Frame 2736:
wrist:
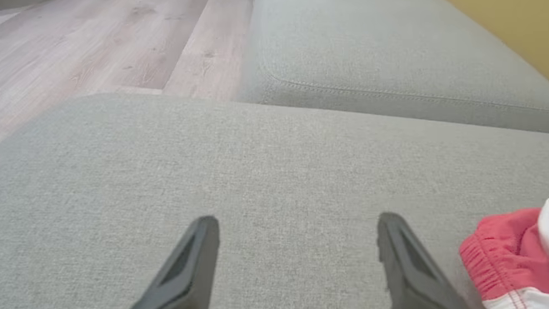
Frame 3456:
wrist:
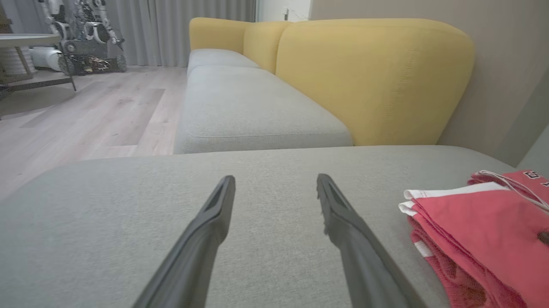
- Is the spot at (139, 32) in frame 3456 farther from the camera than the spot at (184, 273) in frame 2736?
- yep
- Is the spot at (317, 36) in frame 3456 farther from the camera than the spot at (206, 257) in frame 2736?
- yep
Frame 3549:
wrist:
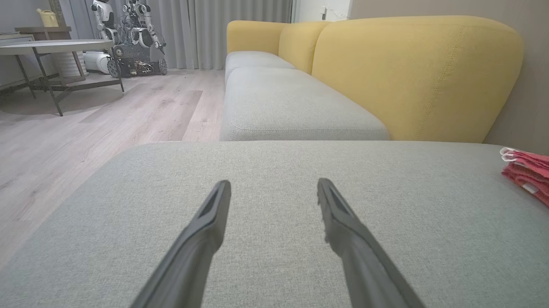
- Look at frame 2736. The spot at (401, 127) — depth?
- 46 centimetres
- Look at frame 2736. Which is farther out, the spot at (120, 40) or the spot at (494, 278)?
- the spot at (120, 40)
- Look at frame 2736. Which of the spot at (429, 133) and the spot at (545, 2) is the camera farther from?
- the spot at (545, 2)
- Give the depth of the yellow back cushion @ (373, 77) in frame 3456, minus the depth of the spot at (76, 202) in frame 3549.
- 35 centimetres
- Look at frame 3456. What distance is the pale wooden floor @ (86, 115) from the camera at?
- 140 centimetres
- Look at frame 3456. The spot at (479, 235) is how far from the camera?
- 21 centimetres
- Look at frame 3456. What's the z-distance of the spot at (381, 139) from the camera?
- 69 centimetres
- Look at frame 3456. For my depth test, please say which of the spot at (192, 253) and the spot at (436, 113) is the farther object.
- the spot at (436, 113)
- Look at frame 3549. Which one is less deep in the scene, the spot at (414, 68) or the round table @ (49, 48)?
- the spot at (414, 68)
